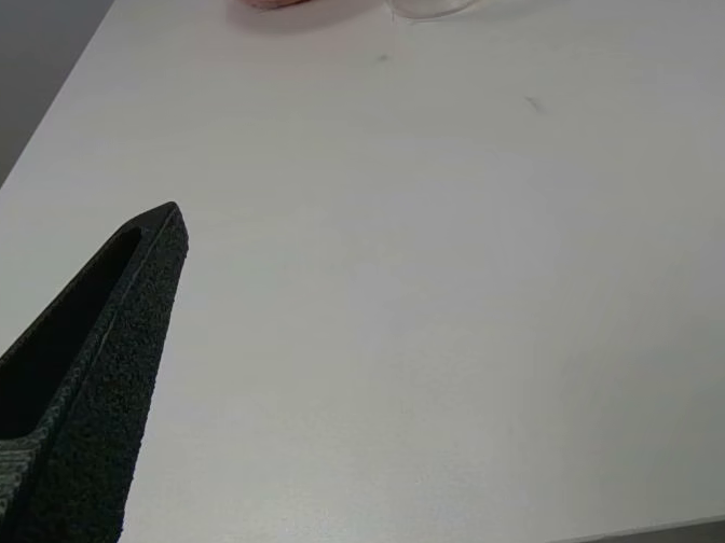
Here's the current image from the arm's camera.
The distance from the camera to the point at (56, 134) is 46.0 centimetres.
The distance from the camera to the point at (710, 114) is 31.3 centimetres.
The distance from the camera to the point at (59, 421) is 7.9 centimetres.
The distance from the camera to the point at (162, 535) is 24.7 centimetres.
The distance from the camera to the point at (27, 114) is 81.8 centimetres.
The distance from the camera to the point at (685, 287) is 25.5 centimetres.
